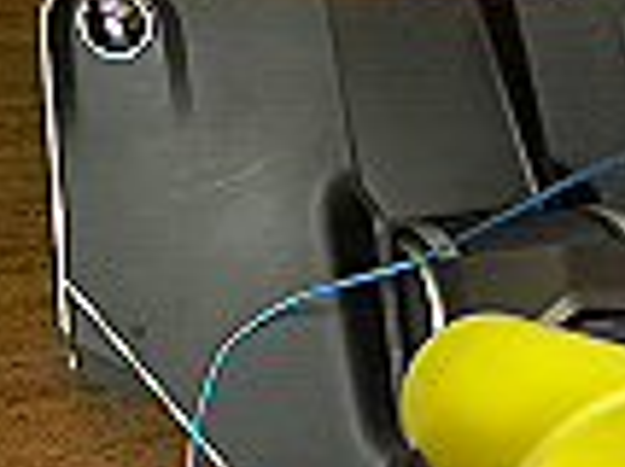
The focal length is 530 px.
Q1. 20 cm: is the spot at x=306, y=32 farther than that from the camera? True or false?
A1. true

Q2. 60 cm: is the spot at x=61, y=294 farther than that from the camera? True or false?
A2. false

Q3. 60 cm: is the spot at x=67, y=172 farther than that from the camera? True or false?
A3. false

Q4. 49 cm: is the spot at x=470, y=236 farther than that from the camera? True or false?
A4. false

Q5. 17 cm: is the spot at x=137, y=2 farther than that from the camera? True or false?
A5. true

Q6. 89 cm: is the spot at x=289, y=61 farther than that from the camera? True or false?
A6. false

